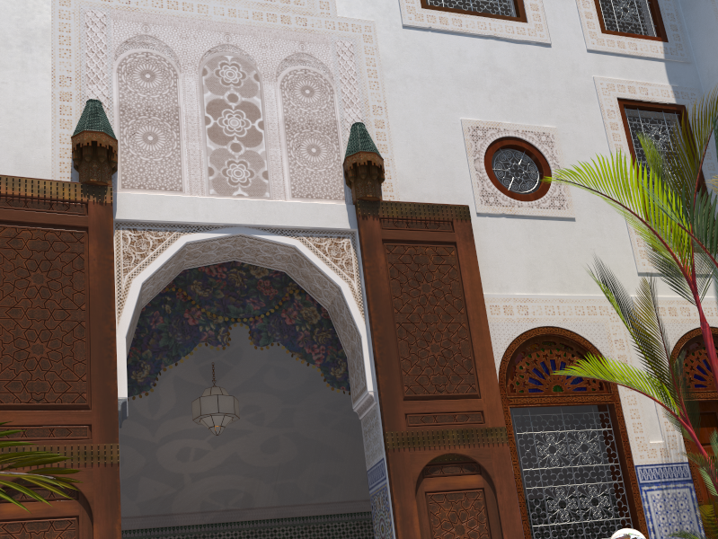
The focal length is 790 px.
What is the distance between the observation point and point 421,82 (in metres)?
4.31

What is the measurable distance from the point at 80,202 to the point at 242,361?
8.45 ft

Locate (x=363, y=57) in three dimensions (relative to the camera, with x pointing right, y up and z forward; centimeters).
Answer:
(3, 107, 427)

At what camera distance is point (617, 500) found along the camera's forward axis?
3.55m

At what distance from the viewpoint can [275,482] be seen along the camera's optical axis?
17.9 ft

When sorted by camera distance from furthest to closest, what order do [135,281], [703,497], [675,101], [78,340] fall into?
[675,101]
[703,497]
[135,281]
[78,340]

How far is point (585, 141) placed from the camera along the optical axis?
4.45 metres

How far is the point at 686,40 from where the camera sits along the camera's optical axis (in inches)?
199

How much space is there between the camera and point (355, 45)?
429 cm

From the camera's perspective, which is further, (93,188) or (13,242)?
(93,188)

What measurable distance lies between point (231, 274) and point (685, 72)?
3.04 meters

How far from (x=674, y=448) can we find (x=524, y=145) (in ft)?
5.79

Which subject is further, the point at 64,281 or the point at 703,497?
the point at 703,497

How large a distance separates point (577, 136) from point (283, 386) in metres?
2.72

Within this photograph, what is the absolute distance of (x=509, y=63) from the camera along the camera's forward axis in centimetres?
455

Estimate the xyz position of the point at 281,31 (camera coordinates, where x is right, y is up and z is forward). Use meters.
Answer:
(-0.38, 1.17, 4.20)

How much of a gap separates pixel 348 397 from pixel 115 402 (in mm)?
2971

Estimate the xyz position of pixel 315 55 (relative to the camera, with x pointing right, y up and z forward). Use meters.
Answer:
(-0.21, 1.06, 4.19)

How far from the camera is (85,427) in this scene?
9.83 ft

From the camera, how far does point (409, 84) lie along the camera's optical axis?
4281mm

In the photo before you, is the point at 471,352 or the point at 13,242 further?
the point at 471,352

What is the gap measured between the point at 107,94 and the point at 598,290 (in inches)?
99.4

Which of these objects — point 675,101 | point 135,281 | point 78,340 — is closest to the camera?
point 78,340
